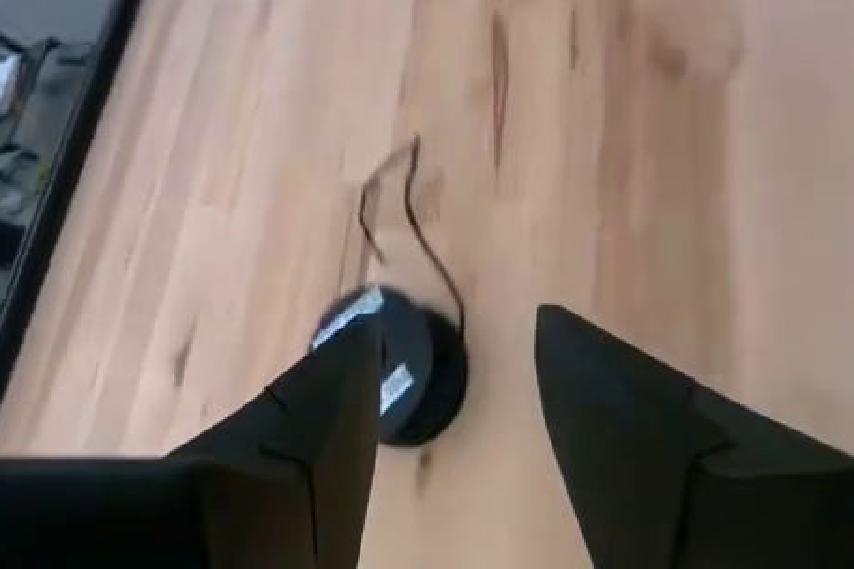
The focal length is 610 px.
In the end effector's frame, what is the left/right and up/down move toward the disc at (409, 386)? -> Left: 0.007 m; down: 0.090 m.
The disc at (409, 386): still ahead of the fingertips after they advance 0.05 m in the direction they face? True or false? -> True.
